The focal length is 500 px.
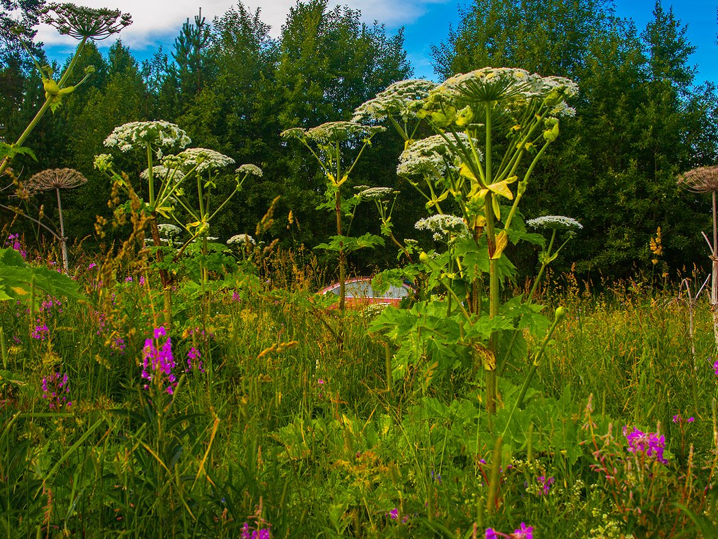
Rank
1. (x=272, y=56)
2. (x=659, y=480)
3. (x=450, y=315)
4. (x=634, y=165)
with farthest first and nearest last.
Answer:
(x=272, y=56)
(x=634, y=165)
(x=450, y=315)
(x=659, y=480)

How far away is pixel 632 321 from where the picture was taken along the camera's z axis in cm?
461

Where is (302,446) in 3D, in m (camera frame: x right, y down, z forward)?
(-0.26, 0.81, 2.29)

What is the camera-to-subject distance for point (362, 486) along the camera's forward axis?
5.91 feet

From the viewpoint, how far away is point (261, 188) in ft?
79.7

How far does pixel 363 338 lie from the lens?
425cm

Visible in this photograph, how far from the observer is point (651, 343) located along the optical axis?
409 centimetres

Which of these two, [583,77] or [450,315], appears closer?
[450,315]

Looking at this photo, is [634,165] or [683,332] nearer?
[683,332]

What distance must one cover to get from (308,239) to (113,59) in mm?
34082

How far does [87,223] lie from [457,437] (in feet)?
81.2

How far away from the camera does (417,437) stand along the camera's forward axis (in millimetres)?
2398

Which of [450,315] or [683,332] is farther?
[683,332]

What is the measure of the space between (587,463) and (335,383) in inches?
61.3

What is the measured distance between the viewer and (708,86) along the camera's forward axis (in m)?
22.0

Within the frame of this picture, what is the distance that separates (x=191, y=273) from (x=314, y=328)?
138 cm

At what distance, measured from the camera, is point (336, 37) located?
29072 millimetres

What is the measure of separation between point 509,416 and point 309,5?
32.0 metres

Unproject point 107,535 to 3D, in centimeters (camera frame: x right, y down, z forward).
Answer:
(-77, 81, 154)

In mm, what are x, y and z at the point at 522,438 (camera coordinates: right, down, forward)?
(737, 759, 2208)

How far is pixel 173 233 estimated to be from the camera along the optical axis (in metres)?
6.18

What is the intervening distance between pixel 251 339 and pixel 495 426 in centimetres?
201

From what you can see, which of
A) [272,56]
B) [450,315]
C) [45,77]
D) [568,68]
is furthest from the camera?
[272,56]
